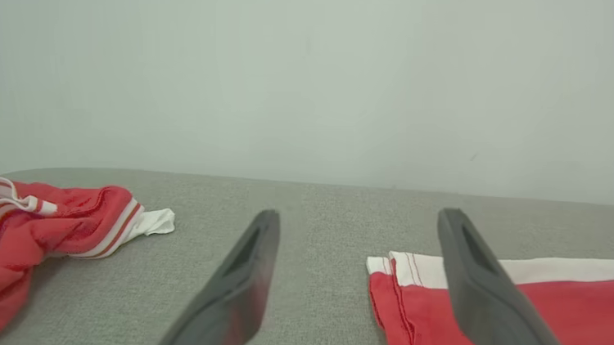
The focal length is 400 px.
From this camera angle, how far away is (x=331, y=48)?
1.788 feet

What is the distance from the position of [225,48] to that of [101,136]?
0.731 feet

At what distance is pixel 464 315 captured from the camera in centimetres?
7.9

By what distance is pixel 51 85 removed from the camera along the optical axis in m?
0.580

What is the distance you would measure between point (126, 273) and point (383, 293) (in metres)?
0.181

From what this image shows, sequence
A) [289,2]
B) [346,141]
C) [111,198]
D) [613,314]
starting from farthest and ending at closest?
1. [346,141]
2. [289,2]
3. [111,198]
4. [613,314]

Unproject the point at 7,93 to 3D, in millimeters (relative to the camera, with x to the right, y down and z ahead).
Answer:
(-405, -106, 586)

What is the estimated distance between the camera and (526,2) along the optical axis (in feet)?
1.666

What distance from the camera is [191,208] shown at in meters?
0.379

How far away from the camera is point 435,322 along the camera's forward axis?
0.766 feet

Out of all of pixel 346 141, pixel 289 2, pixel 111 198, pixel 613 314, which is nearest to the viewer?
pixel 613 314

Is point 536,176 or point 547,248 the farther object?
point 536,176

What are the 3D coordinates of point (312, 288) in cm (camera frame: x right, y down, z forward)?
(0.4, 8.2, 27.5)

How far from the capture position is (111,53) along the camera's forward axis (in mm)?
561

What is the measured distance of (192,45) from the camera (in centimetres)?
55.2

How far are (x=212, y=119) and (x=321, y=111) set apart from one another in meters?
0.154

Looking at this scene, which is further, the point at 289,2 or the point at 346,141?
the point at 346,141

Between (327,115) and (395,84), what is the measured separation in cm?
10.5

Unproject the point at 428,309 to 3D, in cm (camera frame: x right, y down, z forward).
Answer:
(7.8, 8.8, 24.2)

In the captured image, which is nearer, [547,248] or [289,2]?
[547,248]

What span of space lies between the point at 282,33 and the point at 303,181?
20.9 cm

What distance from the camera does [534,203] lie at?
0.436 metres

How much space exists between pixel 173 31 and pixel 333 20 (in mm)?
205
